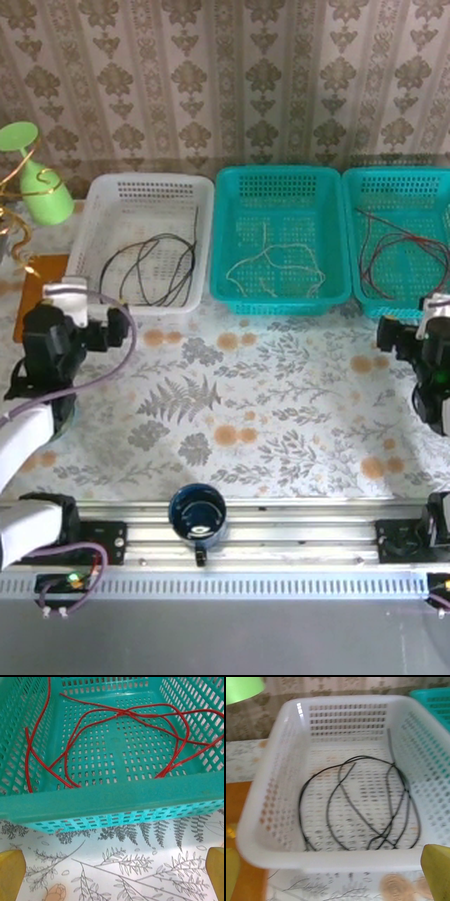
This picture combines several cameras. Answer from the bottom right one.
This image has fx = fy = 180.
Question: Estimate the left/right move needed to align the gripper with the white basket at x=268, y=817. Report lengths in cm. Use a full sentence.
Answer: The left-right offset of the white basket at x=268, y=817 with respect to the end effector is 6.6 cm left.

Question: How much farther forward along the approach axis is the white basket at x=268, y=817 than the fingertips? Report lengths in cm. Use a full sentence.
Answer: The along-axis distance from the fingertips to the white basket at x=268, y=817 works out to 10.0 cm.

